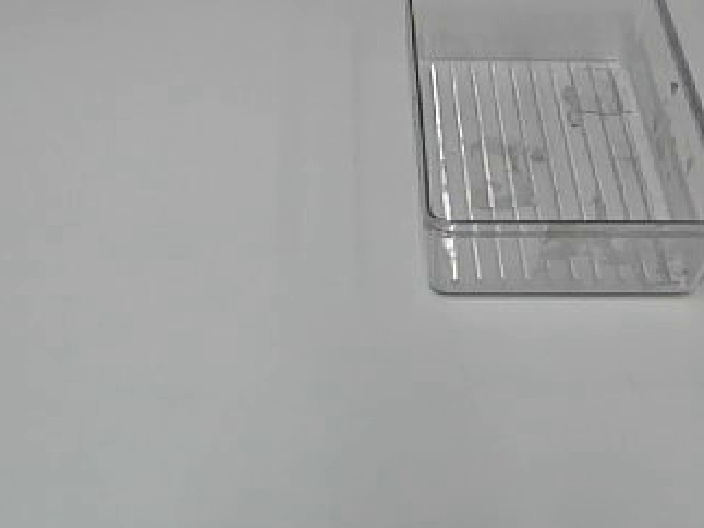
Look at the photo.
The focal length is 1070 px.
The distance from the camera to pixel (362, 201) is 523 millimeters.
Pixel (70, 413) has a depth from the camera of 432 millimeters.
Pixel (349, 160) has a depth from the camera of 544 millimeters.
From the lens, pixel (471, 249) is about 470 millimeters away.
Between pixel (506, 507) and pixel (369, 25), the one that comes first in depth is pixel (506, 507).
